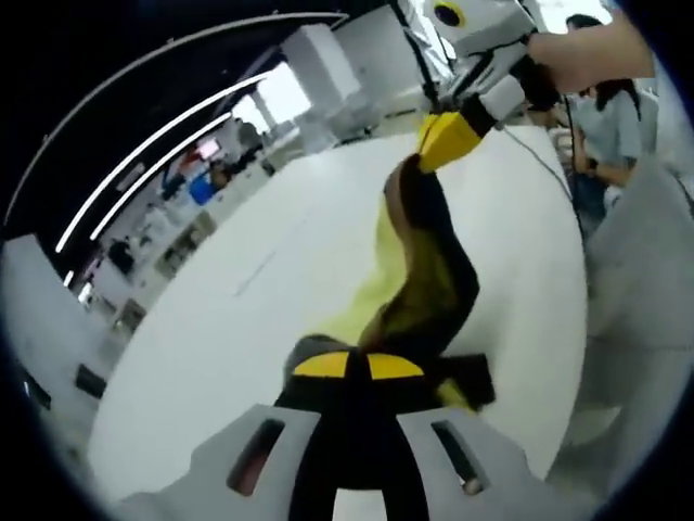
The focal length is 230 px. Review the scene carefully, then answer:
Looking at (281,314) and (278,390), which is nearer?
(278,390)

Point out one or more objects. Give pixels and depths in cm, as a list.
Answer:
- black-and-yellow garment [428,271]: 14.2 cm
- white table [271,271]: 44.7 cm

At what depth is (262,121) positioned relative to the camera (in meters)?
5.882

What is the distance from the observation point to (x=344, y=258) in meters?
0.383

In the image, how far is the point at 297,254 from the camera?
453mm

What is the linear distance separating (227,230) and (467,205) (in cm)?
84.3

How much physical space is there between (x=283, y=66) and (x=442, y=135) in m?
6.570

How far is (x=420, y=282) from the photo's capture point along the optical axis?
14.1cm

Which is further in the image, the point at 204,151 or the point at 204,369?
the point at 204,151

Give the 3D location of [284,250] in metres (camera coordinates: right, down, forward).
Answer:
(-0.157, -0.011, 0.489)

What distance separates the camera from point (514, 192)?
31.8 centimetres

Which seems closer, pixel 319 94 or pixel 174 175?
pixel 319 94

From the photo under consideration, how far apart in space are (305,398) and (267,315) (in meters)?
0.322

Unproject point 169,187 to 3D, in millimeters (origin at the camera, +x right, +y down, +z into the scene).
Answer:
(-4816, -1746, 4292)

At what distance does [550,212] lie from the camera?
25.6cm

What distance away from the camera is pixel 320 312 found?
32.0 centimetres

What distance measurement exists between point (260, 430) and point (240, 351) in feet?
1.102

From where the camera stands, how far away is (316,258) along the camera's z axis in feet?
1.367
